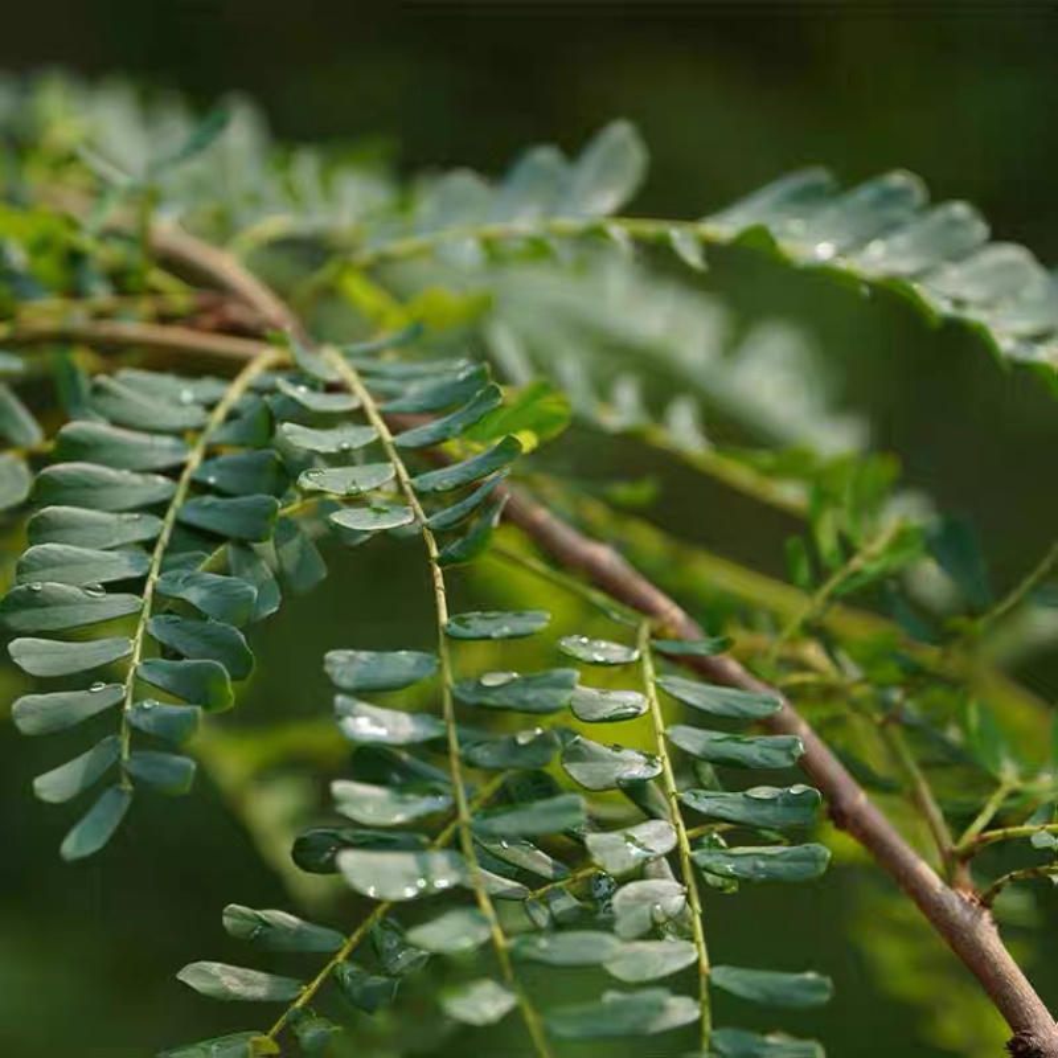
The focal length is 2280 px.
Query: At what distance from the camera does the green leaflet at (623, 1015) appear? (Unit: inches) Number only.
Result: 12
Query: How far does the camera sit from the green stem at (679, 831)? (Unit: inches) Number only.
Result: 14
